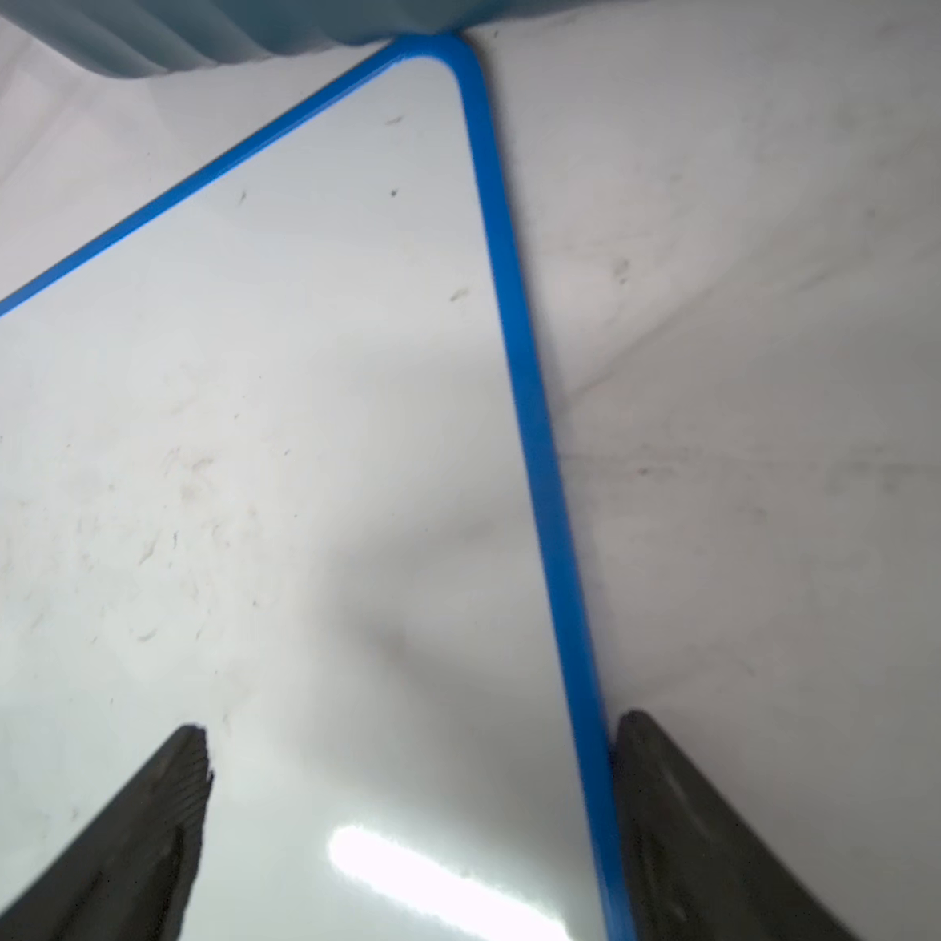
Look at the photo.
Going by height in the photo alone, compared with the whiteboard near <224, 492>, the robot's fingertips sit lower.
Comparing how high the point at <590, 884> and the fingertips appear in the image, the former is lower.
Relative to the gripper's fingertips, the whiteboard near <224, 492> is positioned 0.050 metres left, 0.013 metres up and 0.070 metres forward.
